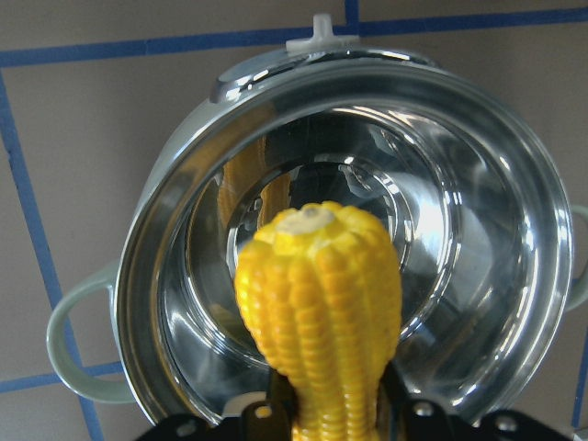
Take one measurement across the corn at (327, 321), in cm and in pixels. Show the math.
Physical span ~ 4.7 cm
Opposite edges: (244, 321), (400, 321)
Apparent span = 400 - 244 = 156 px
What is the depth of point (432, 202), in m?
0.293
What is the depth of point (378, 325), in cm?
12.1
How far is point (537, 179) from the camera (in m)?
0.218
